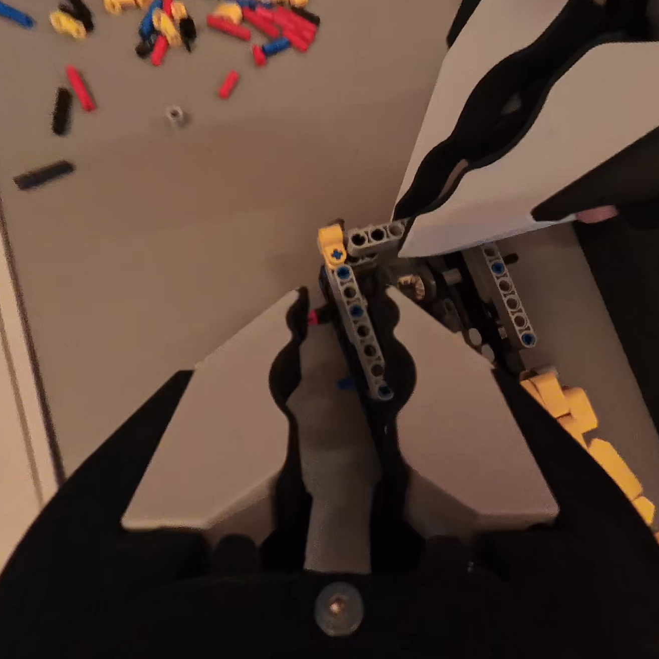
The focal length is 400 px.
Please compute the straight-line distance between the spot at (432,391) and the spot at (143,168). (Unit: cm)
18.8 centimetres
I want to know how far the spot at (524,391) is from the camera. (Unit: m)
0.086 metres
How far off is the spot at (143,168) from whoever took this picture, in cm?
20.4 centimetres
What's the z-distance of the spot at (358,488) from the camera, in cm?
18.4 centimetres
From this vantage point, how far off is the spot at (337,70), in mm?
225 millimetres
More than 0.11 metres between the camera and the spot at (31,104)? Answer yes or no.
yes
